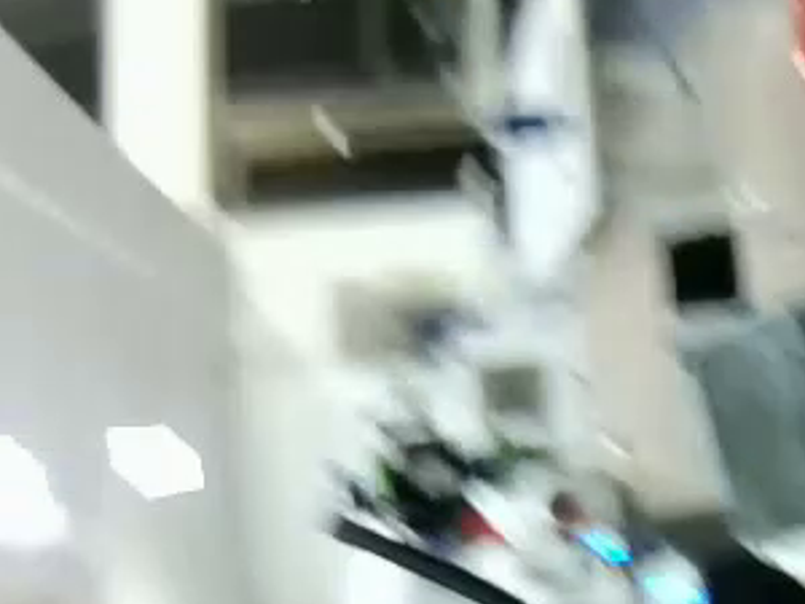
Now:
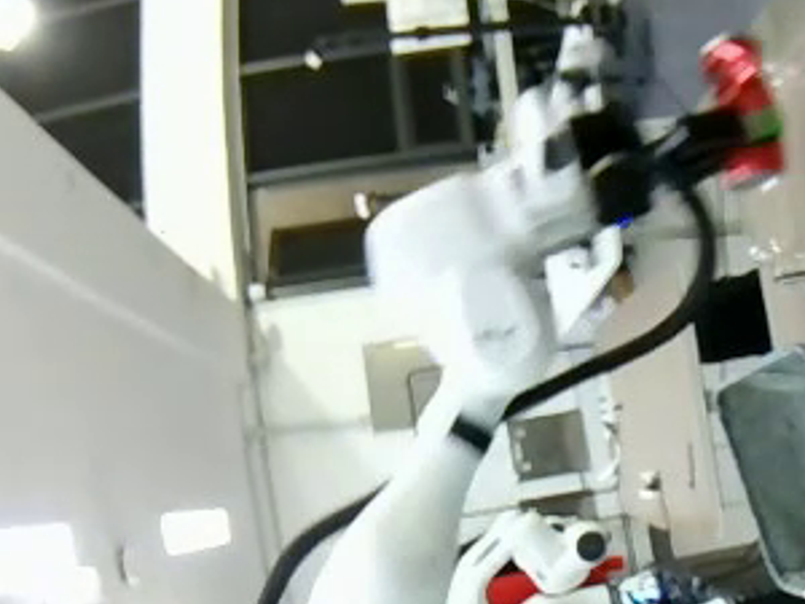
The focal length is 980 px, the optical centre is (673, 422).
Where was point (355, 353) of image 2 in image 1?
[324, 289]
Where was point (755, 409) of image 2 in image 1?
[737, 371]
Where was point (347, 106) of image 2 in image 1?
[324, 35]
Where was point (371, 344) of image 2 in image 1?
[341, 282]
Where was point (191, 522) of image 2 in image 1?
[156, 455]
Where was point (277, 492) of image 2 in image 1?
[243, 426]
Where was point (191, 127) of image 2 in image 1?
[169, 56]
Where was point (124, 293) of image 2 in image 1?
[96, 223]
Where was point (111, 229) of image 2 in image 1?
[84, 158]
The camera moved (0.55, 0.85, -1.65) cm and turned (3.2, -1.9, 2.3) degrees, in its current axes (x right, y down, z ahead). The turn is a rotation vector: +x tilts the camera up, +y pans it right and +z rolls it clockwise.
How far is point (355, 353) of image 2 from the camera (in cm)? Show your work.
In image 1: (324, 289)
Lens distortion: too large to triangulate
Depth by eye ≈ 526.4 cm
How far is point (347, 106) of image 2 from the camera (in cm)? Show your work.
In image 1: (324, 35)
Lens distortion: too large to triangulate
Depth by eye ≈ 523.3 cm
